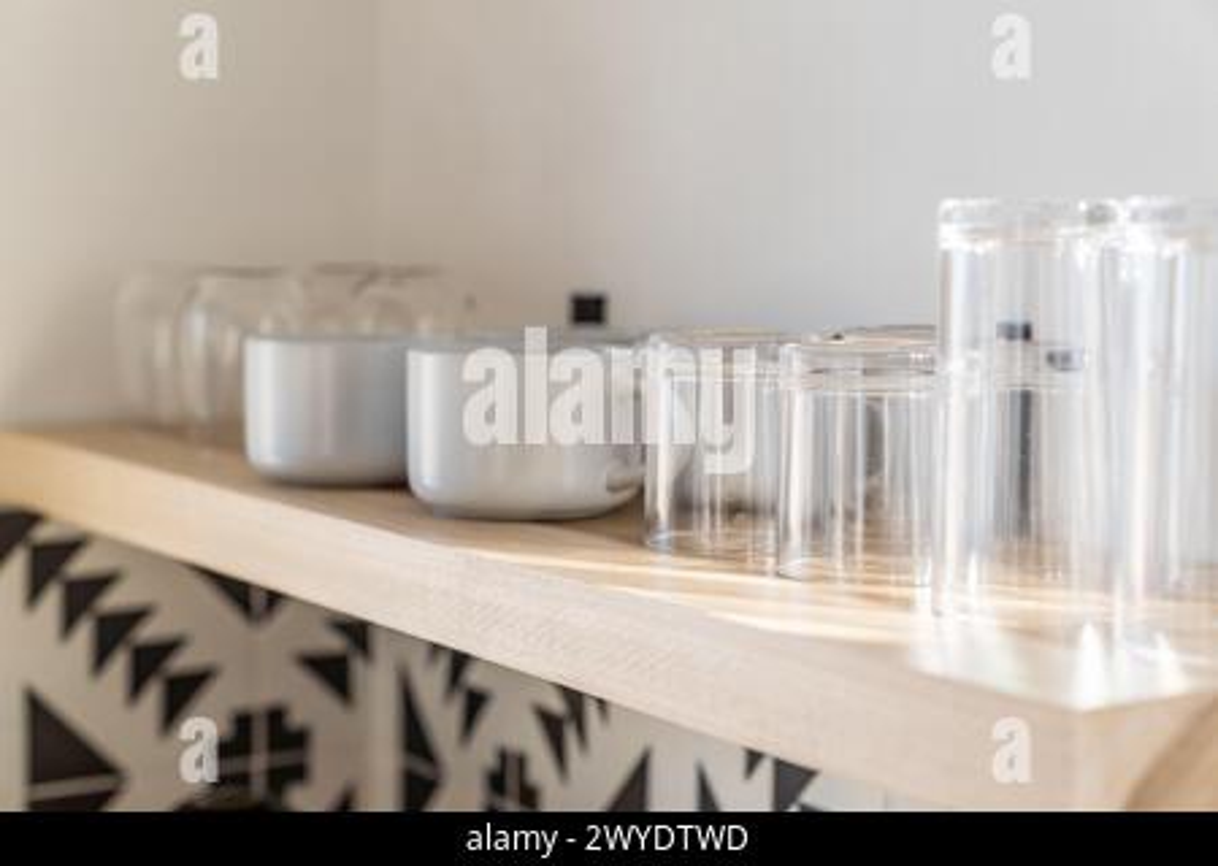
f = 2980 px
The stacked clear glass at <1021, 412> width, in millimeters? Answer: About 53 millimeters.
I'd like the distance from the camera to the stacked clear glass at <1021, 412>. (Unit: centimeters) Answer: About 101.2 centimeters.
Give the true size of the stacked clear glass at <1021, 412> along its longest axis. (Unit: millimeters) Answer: About 143 millimeters.
